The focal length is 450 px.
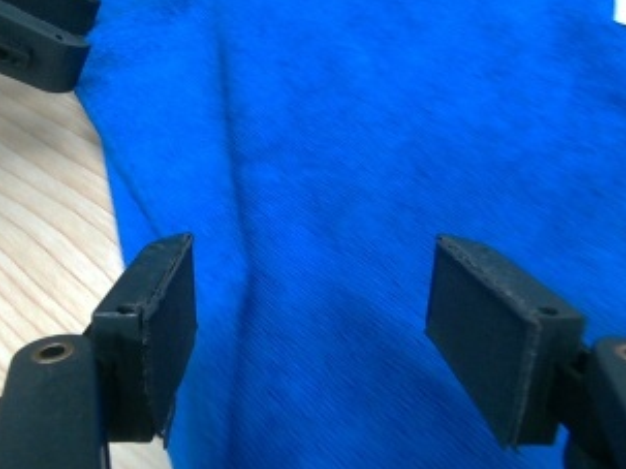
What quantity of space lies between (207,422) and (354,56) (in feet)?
0.523

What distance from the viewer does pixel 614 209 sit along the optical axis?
154 mm

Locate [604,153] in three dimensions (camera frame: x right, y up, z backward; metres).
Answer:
(0.101, 0.028, -0.166)

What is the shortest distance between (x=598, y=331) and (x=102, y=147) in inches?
7.14

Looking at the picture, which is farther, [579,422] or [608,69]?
[608,69]

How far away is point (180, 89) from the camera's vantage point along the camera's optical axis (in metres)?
0.192

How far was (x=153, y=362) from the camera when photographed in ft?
0.223

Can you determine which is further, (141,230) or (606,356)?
(141,230)

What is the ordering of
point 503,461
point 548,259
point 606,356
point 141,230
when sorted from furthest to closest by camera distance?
point 141,230 → point 548,259 → point 503,461 → point 606,356

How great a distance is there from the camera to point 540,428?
2.91 inches

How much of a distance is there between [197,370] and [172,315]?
49 millimetres

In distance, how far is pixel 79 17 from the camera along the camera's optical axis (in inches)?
7.61

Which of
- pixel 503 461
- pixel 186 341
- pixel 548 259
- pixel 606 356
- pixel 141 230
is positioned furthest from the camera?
pixel 141 230

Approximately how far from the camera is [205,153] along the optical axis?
172 millimetres

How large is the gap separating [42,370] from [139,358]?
0.51 inches

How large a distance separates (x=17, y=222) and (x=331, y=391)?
13.5 centimetres

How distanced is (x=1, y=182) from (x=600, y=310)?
21.5 cm

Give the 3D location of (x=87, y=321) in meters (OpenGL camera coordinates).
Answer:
(-0.075, -0.029, -0.142)

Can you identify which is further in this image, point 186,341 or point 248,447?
point 248,447

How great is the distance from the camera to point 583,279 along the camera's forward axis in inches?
5.01

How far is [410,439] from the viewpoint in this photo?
12.1 cm

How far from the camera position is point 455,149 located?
0.170 metres

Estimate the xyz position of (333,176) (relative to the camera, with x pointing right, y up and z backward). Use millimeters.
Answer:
(7, 21, -167)
